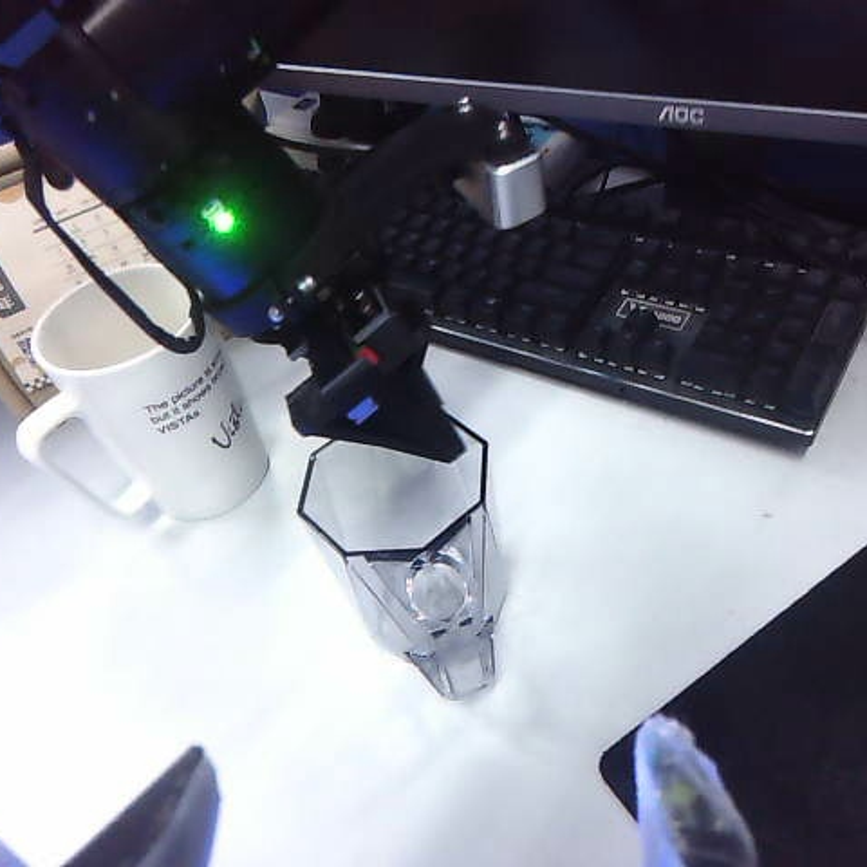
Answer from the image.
If the gripper moves 44 centimetres in the direction it points, is it still short of the handle, or not?
Answer: no
How far does the cup at (165, 414) sit from the gripper fingertips? Don't use digits.
Answer: thirty-five centimetres
The handle, left or right of the fingertips, and how much? Don't use digits.
Answer: left twenty-one centimetres
